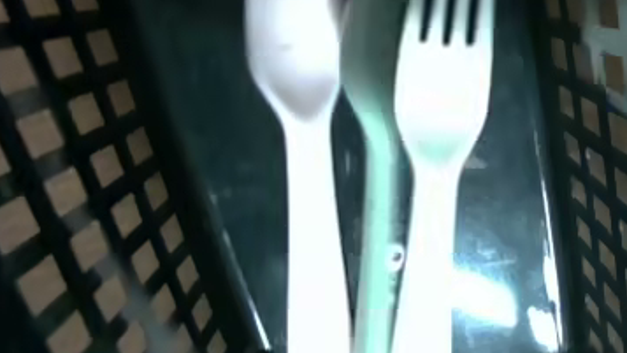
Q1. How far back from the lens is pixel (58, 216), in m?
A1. 0.115 metres

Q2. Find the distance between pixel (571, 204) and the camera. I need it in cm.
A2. 14.1 centimetres

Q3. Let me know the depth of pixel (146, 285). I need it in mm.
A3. 136 millimetres

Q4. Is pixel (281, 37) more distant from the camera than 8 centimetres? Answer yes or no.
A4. yes

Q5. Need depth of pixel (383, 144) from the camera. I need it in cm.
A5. 14.8 centimetres

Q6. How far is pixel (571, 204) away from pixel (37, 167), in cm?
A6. 12.1 centimetres

